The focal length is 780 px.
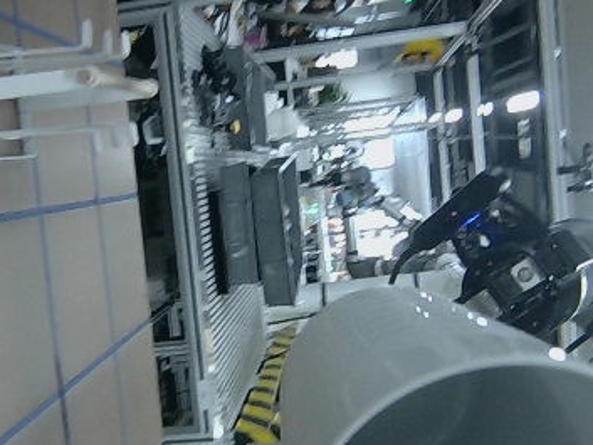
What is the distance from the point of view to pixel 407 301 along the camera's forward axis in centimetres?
20.3

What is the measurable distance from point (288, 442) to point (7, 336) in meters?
0.825

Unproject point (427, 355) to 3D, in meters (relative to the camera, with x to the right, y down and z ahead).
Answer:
(0.025, 0.026, 0.152)

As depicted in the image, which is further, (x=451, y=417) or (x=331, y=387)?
(x=451, y=417)

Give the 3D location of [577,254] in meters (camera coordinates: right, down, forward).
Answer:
(0.202, 0.023, 0.582)

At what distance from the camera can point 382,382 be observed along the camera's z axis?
14.8cm

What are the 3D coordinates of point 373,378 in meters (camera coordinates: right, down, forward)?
(0.015, 0.030, 0.152)

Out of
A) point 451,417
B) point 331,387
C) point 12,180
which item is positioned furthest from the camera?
point 12,180

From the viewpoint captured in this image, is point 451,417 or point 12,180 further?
point 12,180

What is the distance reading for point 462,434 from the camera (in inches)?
9.08

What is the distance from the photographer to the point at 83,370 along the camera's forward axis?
1.114 metres

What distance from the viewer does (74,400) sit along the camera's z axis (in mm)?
1079

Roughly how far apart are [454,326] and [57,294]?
95.9 centimetres

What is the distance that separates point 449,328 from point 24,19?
3.230ft

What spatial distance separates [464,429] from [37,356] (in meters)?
0.854

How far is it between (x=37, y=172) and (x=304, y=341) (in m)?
0.901

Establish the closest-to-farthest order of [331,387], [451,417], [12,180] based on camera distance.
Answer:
[331,387] → [451,417] → [12,180]

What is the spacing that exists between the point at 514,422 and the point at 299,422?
0.073 m

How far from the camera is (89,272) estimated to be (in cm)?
117.5

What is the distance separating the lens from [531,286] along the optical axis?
56.7cm

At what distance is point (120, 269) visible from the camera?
51.04 inches

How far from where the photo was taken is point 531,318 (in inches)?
22.26
